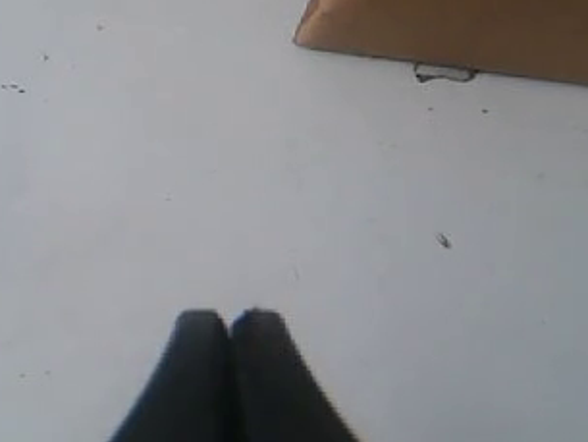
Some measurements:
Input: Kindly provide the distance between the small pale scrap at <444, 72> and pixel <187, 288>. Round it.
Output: 11 cm
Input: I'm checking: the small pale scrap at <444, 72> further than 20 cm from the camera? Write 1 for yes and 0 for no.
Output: 1
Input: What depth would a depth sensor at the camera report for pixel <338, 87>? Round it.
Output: 30 cm
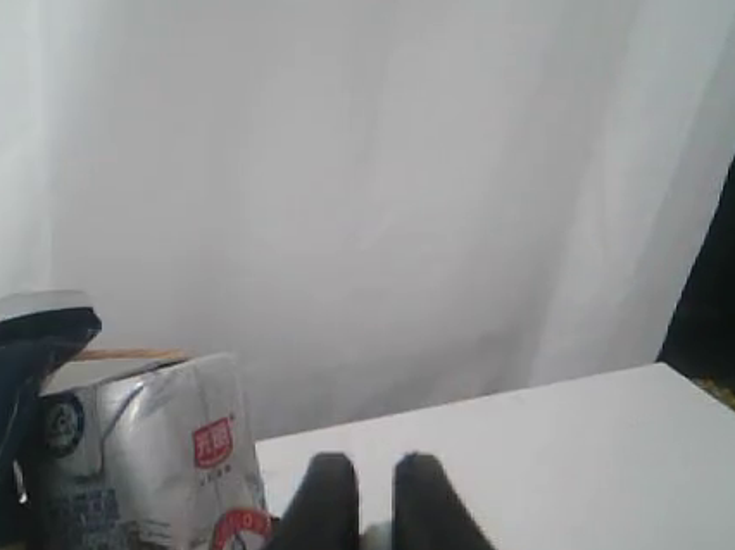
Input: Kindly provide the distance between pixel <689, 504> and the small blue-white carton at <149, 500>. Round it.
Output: 52 cm
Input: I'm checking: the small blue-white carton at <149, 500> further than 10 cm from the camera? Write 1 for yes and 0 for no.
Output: 1
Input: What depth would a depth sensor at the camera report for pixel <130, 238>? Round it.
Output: 56 cm
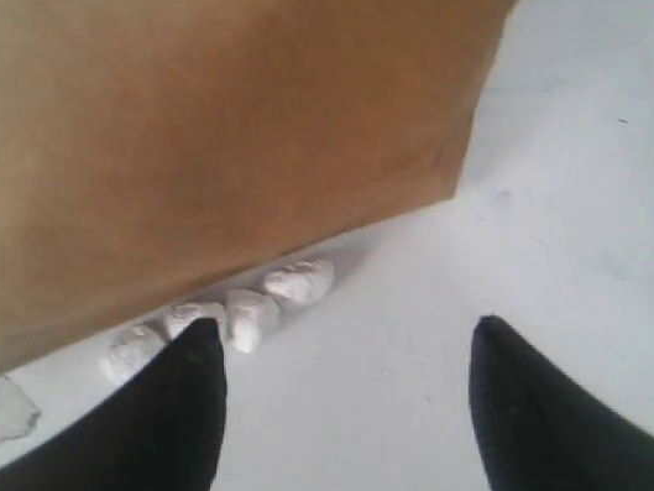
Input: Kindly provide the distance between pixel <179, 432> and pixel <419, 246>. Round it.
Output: 19 cm
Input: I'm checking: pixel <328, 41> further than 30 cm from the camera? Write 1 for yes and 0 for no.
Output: 0
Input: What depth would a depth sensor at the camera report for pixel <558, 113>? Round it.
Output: 32 cm
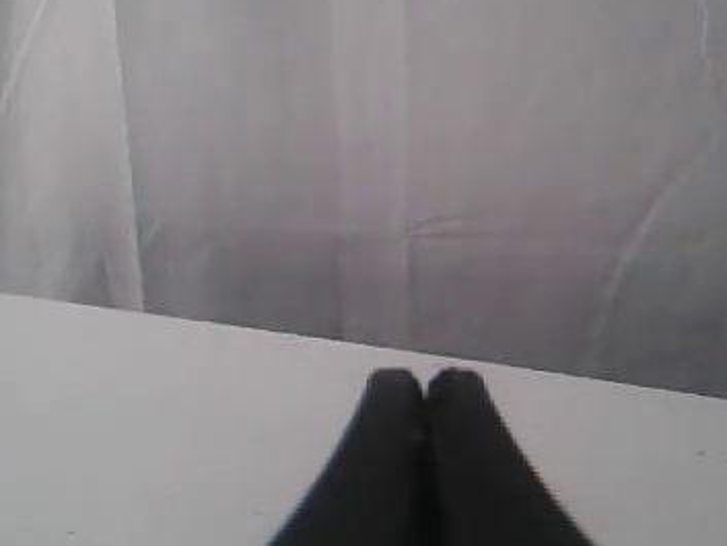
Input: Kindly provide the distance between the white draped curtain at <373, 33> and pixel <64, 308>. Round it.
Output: 35 cm
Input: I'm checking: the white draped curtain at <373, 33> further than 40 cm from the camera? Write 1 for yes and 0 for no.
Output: 1
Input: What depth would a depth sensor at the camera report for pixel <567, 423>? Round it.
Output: 71 cm
